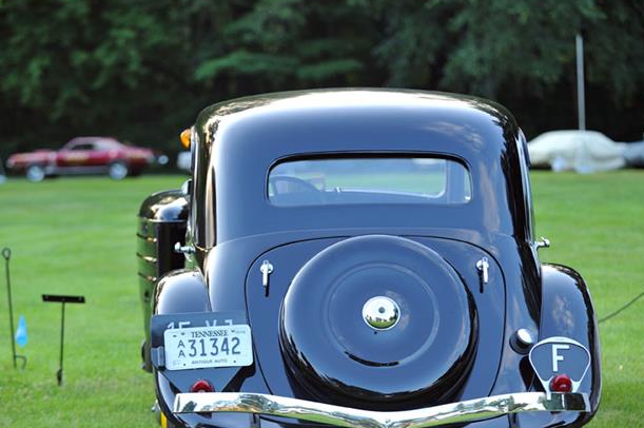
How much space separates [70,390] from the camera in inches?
355

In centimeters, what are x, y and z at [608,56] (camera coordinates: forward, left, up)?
(4186, -934, 513)

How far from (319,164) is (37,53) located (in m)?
43.2

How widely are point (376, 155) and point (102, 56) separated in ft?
140

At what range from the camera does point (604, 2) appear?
42612mm

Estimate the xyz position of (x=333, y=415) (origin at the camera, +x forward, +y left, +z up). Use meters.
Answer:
(5.42, -0.05, -0.85)

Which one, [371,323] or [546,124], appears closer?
[371,323]

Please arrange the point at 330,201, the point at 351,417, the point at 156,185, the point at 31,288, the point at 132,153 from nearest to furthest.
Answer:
1. the point at 351,417
2. the point at 330,201
3. the point at 31,288
4. the point at 156,185
5. the point at 132,153

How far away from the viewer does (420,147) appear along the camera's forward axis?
648cm

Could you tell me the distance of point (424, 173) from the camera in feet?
23.2

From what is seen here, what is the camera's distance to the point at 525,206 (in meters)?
6.47

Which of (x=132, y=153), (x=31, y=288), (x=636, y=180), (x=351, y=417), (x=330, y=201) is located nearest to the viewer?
(x=351, y=417)

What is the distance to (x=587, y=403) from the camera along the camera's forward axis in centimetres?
561

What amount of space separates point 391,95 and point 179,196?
6.05ft

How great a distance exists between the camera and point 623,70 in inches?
1646

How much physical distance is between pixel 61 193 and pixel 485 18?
52.1 ft

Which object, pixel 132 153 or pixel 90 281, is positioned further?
pixel 132 153

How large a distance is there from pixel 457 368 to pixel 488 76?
3723 cm

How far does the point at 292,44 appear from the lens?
48884 mm

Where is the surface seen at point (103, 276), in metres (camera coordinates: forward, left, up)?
(16.38, 2.78, -0.80)

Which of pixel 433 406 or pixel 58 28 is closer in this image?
pixel 433 406

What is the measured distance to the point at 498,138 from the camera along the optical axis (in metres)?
6.57

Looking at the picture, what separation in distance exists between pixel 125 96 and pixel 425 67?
12.9m
